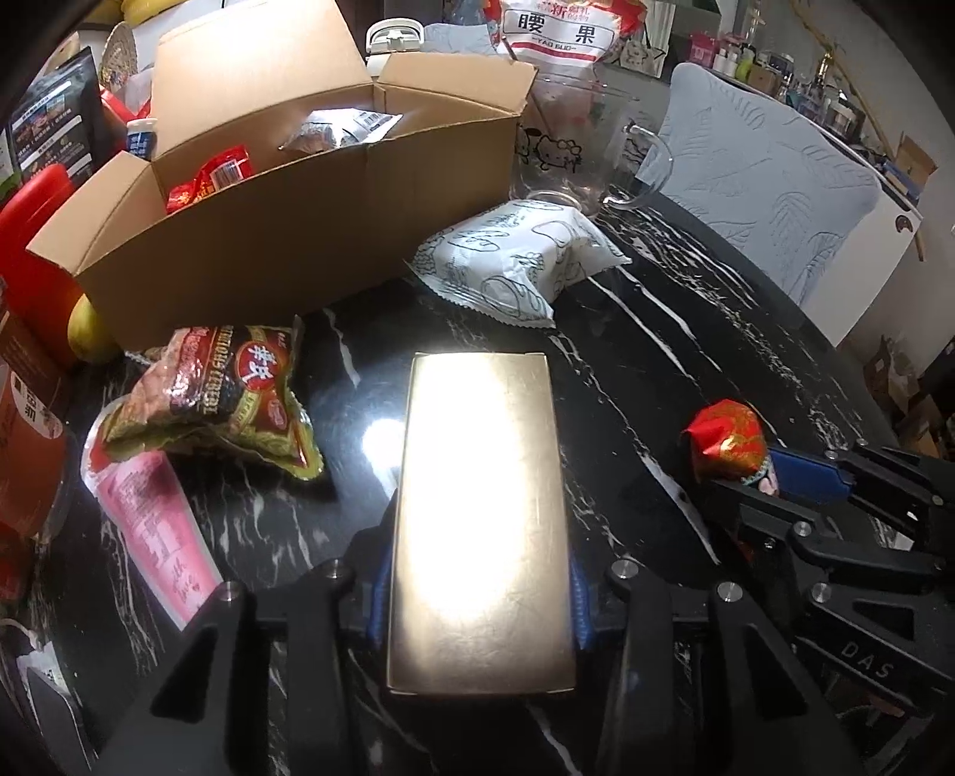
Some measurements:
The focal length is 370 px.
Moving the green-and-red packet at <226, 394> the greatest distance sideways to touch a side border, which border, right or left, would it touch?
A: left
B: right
B
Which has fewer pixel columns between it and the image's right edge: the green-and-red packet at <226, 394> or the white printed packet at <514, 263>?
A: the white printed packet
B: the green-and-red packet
A
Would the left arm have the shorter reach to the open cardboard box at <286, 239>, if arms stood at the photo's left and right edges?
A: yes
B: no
A
